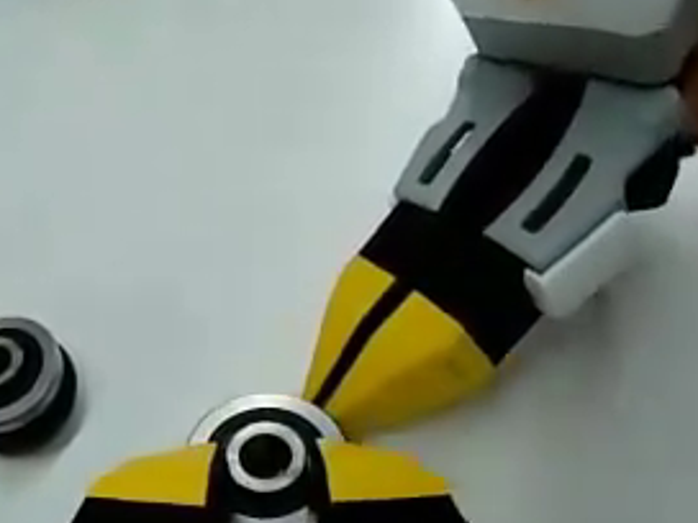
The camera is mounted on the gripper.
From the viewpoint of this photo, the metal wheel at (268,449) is 13.3 centimeters away.
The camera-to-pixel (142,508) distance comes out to 8.2 centimeters.
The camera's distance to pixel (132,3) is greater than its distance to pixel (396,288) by 28.3 centimeters.
